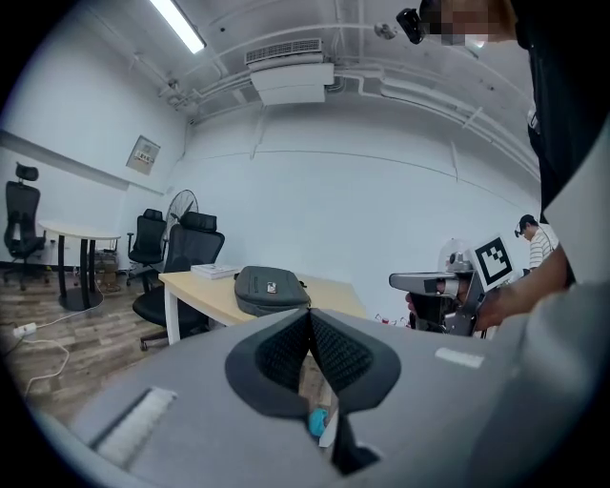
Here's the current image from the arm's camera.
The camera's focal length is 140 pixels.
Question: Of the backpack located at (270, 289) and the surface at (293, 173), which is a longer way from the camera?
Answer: The surface at (293, 173)

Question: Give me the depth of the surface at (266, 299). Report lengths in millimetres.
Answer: 484 millimetres

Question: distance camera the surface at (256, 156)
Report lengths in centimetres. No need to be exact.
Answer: 158 centimetres

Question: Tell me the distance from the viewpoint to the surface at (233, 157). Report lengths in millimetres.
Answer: 1645 millimetres

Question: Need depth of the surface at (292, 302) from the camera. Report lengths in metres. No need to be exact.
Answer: 0.53 metres

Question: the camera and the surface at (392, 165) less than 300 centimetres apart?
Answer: Yes

